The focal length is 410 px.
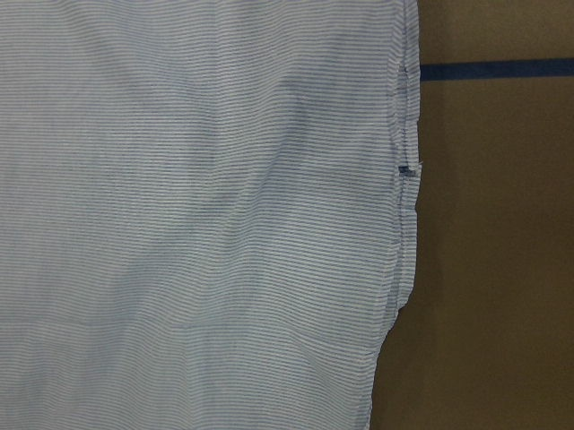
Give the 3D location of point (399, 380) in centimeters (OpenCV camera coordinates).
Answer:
(7.1, 10.7, 26.5)

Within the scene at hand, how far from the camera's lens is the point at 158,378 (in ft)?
0.966

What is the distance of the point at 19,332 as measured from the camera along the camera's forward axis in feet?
1.021

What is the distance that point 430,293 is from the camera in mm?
258

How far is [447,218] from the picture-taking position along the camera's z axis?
252mm

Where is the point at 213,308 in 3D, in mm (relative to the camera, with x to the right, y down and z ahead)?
(-51, 65, 282)

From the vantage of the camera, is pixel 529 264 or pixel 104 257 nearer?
pixel 529 264

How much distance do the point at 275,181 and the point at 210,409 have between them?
0.541 ft

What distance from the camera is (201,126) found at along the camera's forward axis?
28.4 cm

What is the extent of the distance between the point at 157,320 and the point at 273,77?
0.185 m

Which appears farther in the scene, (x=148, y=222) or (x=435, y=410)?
(x=148, y=222)

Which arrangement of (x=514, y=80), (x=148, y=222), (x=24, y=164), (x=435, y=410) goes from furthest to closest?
1. (x=24, y=164)
2. (x=148, y=222)
3. (x=435, y=410)
4. (x=514, y=80)

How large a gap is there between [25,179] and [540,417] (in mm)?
390

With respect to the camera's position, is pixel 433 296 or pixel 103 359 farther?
pixel 103 359

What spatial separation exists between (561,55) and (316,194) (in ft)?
0.523

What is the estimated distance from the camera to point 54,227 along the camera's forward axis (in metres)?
0.316

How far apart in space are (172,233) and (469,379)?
214 millimetres

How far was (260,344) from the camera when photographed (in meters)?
0.280

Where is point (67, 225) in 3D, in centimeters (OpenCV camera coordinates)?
(-16.7, 0.9, 31.3)

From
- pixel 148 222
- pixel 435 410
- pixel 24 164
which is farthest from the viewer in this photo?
pixel 24 164

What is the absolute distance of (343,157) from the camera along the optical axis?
25.7 cm

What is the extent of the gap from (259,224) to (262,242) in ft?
0.040

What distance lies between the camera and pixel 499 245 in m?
0.245
